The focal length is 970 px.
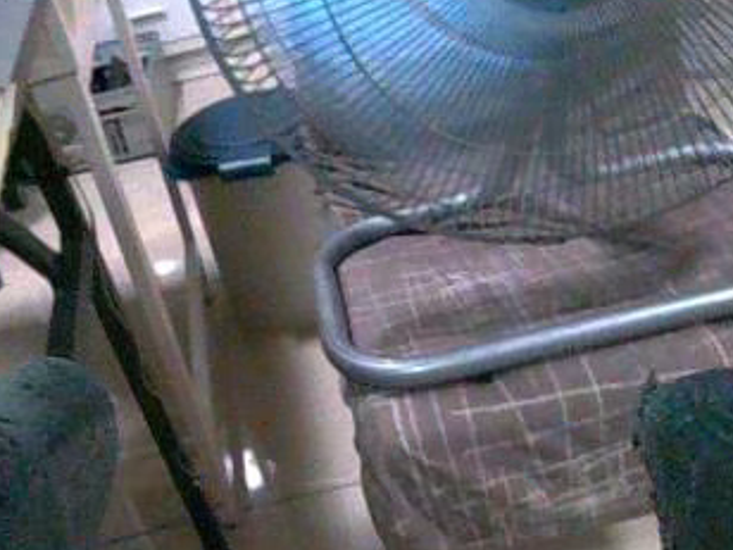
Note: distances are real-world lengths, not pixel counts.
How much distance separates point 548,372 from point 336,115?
0.699 feet

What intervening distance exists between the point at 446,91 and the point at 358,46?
59 millimetres

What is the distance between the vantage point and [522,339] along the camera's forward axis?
25.19 inches

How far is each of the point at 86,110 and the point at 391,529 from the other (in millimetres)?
442

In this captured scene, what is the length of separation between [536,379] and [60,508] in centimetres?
56.4

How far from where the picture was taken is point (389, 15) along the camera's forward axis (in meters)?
0.559

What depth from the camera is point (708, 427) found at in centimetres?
8.7

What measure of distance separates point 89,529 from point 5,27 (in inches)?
20.69

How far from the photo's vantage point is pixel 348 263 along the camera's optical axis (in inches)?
30.90

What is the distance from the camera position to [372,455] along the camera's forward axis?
633 millimetres

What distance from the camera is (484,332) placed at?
2.221 feet

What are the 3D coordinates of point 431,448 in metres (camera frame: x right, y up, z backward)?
(0.041, -0.113, -0.621)

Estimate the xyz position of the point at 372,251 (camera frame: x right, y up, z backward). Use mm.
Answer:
(4, 18, -792)

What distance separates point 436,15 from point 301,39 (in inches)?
3.16

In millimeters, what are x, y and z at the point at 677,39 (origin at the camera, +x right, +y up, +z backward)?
(175, 133, -568)

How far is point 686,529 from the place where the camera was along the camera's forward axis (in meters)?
0.090

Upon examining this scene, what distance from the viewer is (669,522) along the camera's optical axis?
9.4 cm

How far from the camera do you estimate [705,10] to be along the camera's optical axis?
56.0cm
